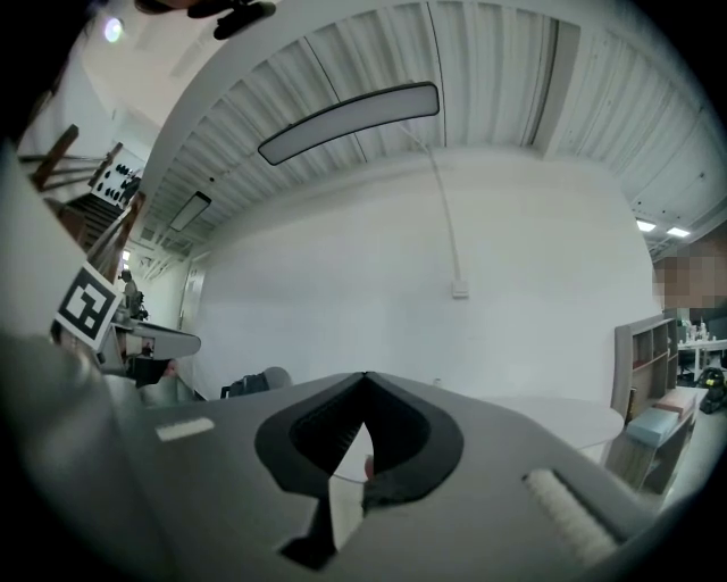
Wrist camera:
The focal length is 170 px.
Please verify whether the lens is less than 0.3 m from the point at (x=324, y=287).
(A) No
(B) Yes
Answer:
(A) No
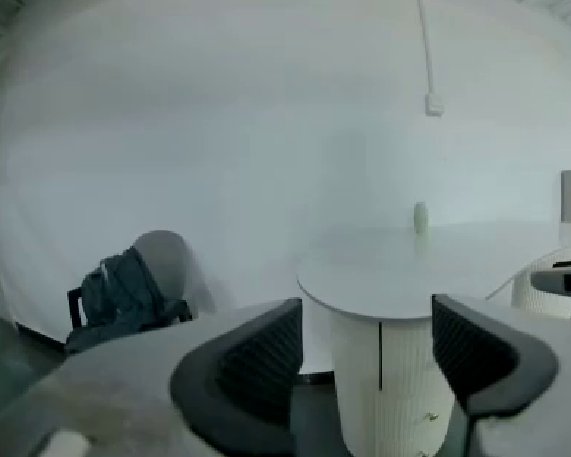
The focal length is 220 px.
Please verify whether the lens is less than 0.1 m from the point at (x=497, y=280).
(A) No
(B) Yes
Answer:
(A) No
